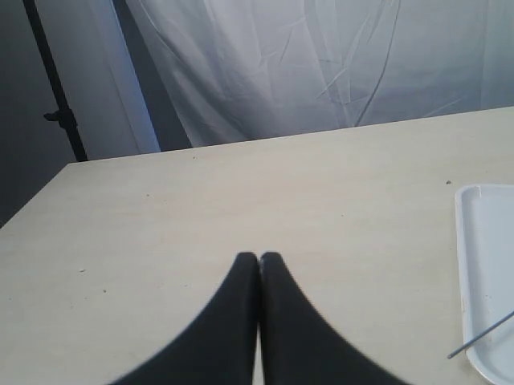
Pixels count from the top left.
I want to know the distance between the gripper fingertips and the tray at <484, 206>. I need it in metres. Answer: 0.399
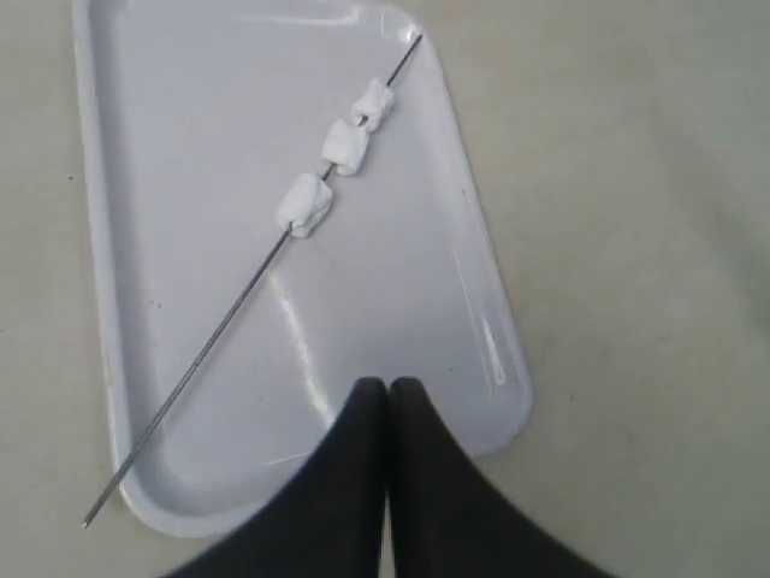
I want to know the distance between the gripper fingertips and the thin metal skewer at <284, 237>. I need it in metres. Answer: 0.175
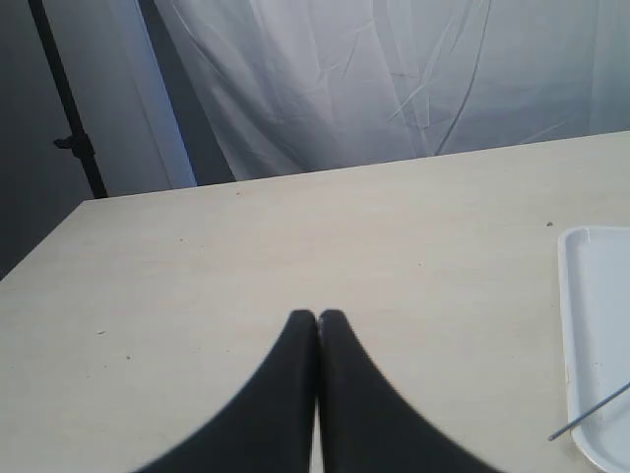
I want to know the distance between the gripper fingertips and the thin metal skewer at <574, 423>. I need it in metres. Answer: 0.250
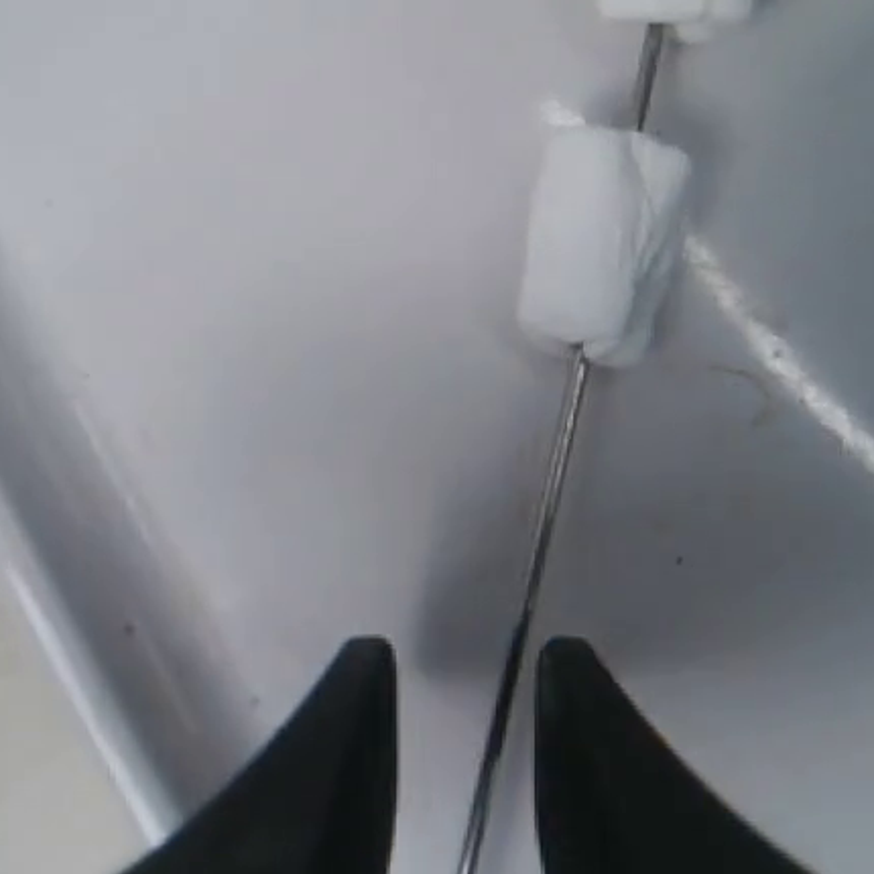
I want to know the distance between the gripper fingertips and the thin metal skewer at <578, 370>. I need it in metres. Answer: 0.048
